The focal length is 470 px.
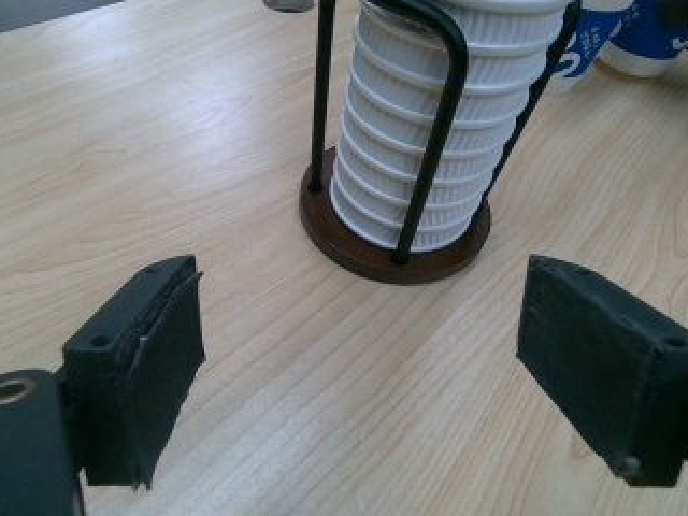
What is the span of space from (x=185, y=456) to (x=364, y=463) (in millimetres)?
69

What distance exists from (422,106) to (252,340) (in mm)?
122

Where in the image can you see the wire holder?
[426,166]

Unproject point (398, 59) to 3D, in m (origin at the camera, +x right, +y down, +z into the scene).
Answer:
(0.020, -0.072, 0.171)

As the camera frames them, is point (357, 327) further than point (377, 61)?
Yes

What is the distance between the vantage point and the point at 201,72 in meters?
0.344

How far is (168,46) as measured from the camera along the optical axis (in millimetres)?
363

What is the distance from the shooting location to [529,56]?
170 mm

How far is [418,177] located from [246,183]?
0.118m

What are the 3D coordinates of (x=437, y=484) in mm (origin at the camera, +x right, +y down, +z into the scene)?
(36, 87, 181)

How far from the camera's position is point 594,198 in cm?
30.7

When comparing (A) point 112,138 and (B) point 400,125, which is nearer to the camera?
(B) point 400,125

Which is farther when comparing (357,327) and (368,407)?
(357,327)

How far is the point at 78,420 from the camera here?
6.4 centimetres

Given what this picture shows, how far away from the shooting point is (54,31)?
35.8cm

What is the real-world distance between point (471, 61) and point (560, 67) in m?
0.249

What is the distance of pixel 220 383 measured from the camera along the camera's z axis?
19.4cm

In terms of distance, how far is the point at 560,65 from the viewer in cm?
36.6
